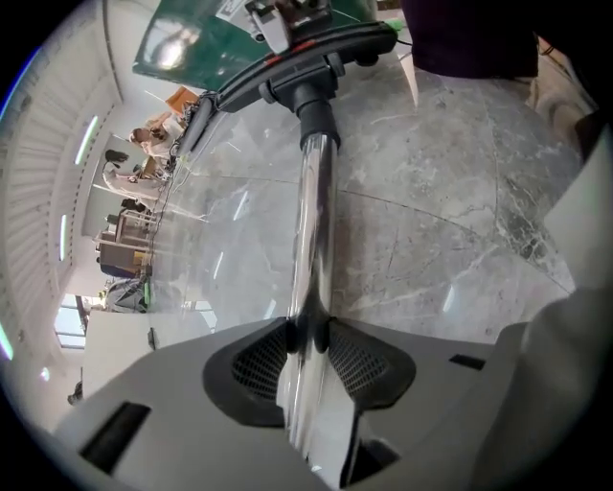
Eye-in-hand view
Between the spot at <258, 177> and the spot at <225, 321>, the one closer to the camera is the spot at <225, 321>.
The camera is separated from the spot at <428, 169> by 0.09 m.
From the viewpoint of this photo, the spot at <391, 322> is 0.09 m away.
The z-distance from the camera to the spot at <379, 308> is 0.09 m.
From where the picture was taken, the spot at <221, 325> is about 0.19 m away.
From the look of it, the spot at <222, 254> is 0.22 m from the camera.
The distance of the spot at <258, 177> from the spot at <391, 322> is about 0.24 m.
